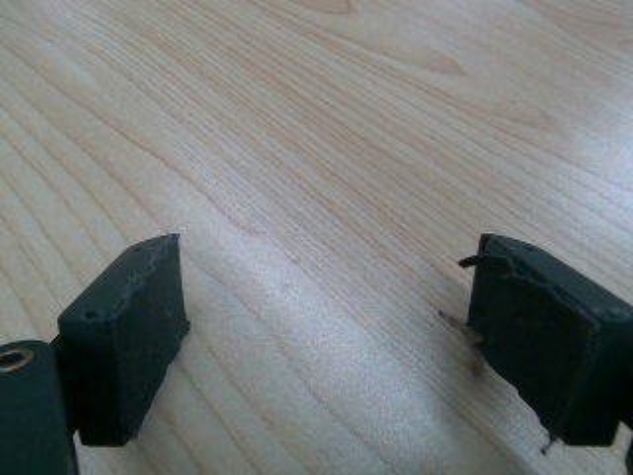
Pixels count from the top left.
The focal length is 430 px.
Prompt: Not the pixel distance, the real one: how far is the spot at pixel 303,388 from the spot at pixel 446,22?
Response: 144 mm

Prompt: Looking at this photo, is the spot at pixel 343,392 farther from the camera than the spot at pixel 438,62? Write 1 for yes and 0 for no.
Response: 0

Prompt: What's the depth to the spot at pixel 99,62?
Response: 147 mm

